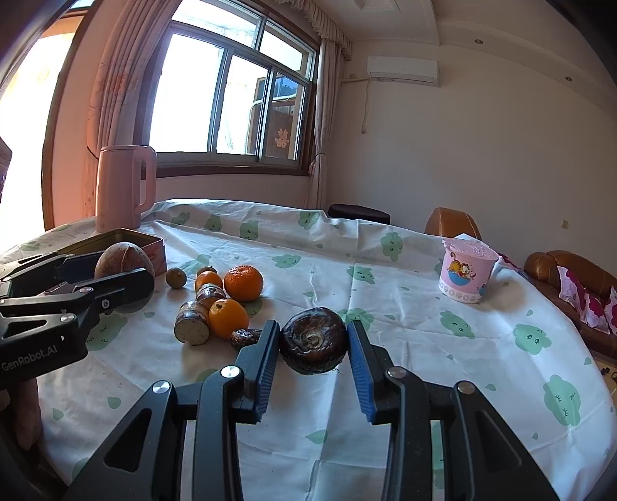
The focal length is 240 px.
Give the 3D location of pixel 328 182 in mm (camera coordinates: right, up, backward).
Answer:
(198, 937, -2563)

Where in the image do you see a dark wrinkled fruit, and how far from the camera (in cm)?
(312, 340), 10.9 cm

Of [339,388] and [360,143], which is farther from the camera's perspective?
[360,143]

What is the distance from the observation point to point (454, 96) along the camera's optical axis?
161.8 centimetres

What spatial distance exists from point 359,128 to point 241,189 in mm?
1513

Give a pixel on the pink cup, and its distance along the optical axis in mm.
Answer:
(466, 270), 299 mm

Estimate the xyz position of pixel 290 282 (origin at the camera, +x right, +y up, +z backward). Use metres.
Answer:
(-0.028, -0.023, -0.316)

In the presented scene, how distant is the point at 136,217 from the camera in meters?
0.46

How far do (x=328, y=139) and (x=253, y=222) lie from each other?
222.3 cm

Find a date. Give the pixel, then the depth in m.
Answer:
(245, 339), 0.167 m

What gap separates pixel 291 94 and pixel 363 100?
81.2cm

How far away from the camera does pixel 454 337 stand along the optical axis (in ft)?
0.76

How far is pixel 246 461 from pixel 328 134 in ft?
8.44

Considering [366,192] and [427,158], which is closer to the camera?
[427,158]

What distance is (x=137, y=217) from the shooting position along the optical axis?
0.47m

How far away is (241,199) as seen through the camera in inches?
66.85

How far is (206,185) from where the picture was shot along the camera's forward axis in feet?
4.54

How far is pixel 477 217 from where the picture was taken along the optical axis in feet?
6.28

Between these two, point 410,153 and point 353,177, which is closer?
point 410,153

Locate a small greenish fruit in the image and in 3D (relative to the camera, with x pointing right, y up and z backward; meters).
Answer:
(175,278), at (-0.166, -0.015, -0.256)

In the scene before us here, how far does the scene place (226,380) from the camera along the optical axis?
0.07 m

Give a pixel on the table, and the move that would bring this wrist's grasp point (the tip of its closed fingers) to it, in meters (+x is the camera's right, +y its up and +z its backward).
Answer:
(425,327), offset (0.133, -0.036, -0.121)
